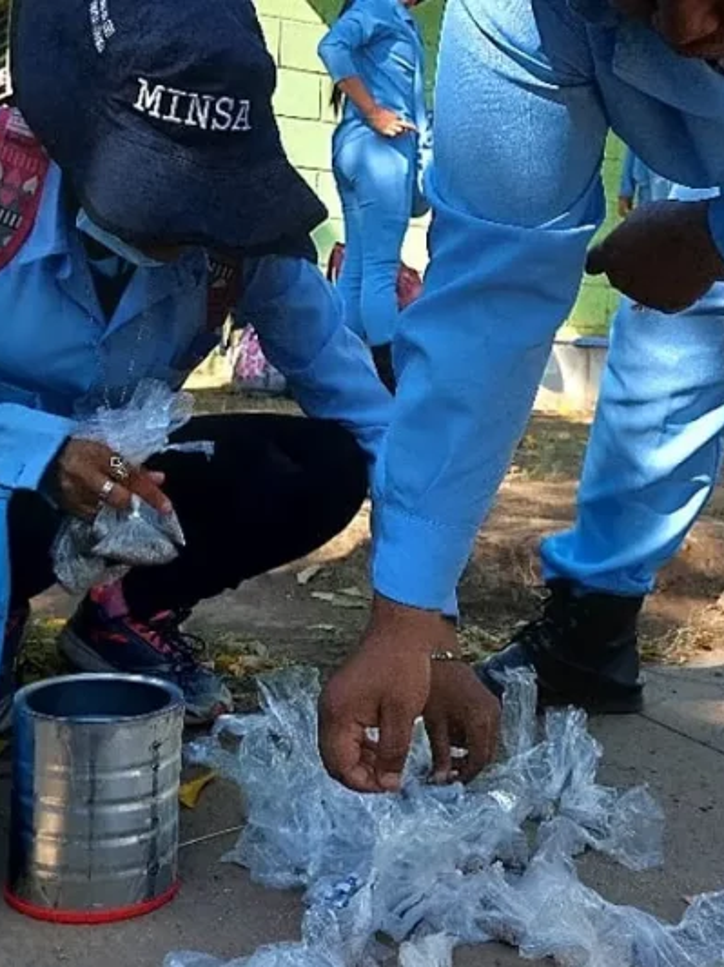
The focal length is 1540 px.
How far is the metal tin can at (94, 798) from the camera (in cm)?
176.0
